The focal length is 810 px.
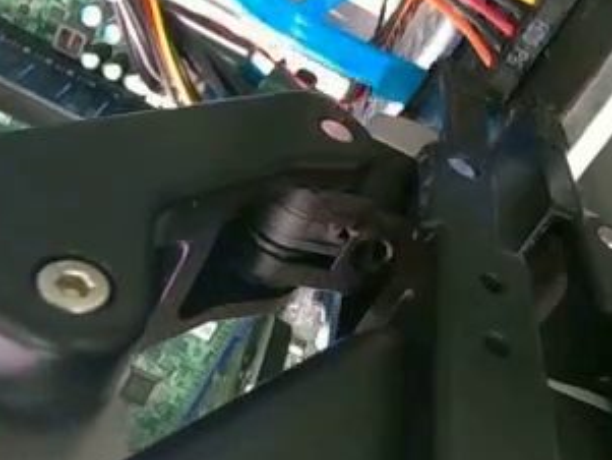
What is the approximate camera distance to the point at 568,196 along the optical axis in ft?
0.419

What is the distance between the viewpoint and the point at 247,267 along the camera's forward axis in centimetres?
10.9

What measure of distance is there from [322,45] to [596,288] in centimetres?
7.6

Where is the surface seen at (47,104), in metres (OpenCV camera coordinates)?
(-0.096, -0.048, 0.318)

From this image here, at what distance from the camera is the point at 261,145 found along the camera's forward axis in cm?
10.2

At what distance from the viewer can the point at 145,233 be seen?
8.2 centimetres

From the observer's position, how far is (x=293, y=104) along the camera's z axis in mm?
113

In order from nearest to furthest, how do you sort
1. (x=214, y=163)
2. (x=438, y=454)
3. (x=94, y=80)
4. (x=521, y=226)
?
1. (x=438, y=454)
2. (x=214, y=163)
3. (x=521, y=226)
4. (x=94, y=80)

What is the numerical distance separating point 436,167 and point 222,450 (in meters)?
0.062

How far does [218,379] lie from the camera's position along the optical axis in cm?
37.6

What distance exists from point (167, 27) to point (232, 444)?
8.53 inches

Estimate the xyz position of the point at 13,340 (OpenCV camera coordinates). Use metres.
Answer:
(-0.023, 0.009, 0.068)

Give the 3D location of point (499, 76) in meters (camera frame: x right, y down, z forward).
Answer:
(0.039, -0.031, 0.158)

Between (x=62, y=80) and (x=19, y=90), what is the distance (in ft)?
0.051

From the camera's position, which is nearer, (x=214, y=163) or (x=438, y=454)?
(x=438, y=454)

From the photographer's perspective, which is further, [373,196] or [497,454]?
[373,196]

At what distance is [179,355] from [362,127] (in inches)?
12.25

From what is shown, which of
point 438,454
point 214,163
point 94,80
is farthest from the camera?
point 94,80

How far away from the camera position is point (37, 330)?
69mm

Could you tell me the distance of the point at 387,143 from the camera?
0.390 ft

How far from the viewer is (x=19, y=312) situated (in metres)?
0.069

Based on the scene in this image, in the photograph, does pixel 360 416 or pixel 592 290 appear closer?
pixel 360 416

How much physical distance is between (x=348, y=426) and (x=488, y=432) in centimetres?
1.3
